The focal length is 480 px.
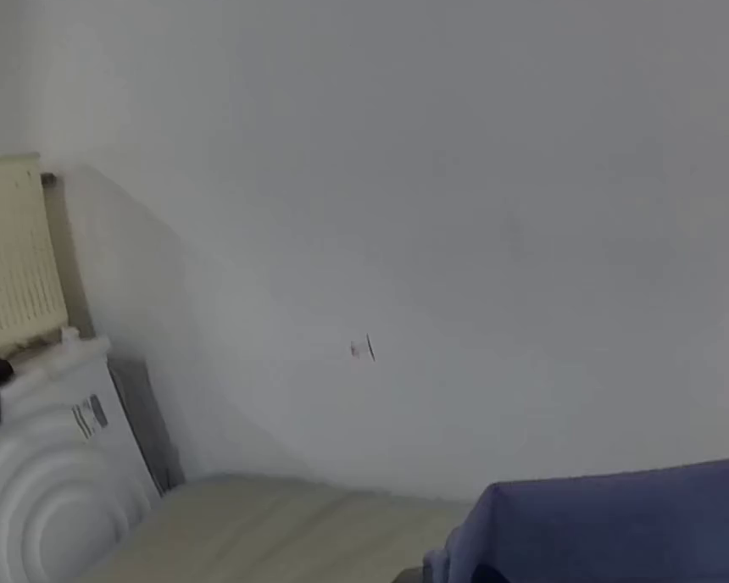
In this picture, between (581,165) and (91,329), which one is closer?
(581,165)

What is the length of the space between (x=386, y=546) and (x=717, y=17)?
939 millimetres

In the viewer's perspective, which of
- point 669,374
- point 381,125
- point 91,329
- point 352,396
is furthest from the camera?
point 91,329

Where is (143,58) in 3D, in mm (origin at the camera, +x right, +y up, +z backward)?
(-500, 524, -945)

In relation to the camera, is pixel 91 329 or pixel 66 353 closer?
pixel 66 353

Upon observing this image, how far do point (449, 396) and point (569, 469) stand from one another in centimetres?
24.8

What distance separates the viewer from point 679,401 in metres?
0.629

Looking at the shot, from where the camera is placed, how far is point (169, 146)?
95.9 centimetres

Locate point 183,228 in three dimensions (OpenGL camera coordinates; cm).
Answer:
(-38.4, 14.0, -98.7)

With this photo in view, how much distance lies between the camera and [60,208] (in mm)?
1185

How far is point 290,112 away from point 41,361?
73.2cm

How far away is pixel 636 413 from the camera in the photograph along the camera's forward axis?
66.5 cm

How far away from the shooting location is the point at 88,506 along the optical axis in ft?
2.925

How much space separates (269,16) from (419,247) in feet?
1.675

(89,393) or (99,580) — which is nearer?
(99,580)

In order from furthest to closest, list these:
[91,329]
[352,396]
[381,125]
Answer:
[91,329], [352,396], [381,125]

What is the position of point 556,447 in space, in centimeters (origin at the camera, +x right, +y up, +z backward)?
(32.2, -26.2, -73.8)

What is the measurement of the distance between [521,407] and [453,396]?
119mm

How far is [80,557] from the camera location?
835mm

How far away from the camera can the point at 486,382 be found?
2.524 ft

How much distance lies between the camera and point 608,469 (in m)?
0.704

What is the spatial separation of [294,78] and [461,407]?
64.4 cm

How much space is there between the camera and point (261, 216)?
0.893m
